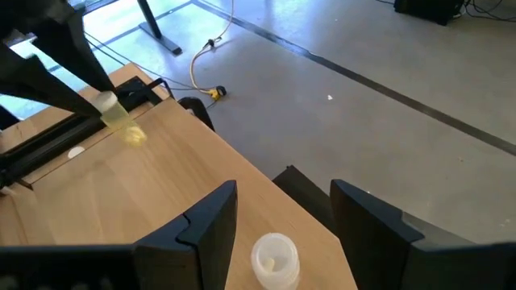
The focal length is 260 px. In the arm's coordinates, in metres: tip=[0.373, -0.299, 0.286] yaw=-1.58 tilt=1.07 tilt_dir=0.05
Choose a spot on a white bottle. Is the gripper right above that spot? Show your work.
White bottle: pixel (274, 259)
Going straight down, the gripper lands at: (294, 255)
Gap right in the picture ≈ -0.013 m
Gap up in the picture ≈ -0.002 m
Picture right, in the arm's axes = (cos(yaw), sin(yaw)) = (cos(-1.58), sin(-1.58)) = (-0.009, -1.000)
Picture up, in the arm's axes = (-sin(yaw), cos(yaw)) = (1.000, -0.009)
Move = gap right * picture right + gap up * picture up = -0.013 * (-0.009, -1.000) + (-0.002) * (1.000, -0.009) = (-0.002, 0.013) m
Target = tip + move = (0.373, -0.299) + (-0.002, 0.013) = (0.371, -0.286) m
Length of the move = sqrt((-0.002)^2 + 0.013^2) = 0.013 m
Lined up (within 0.02 m)? 0.013 < 0.02, so yes
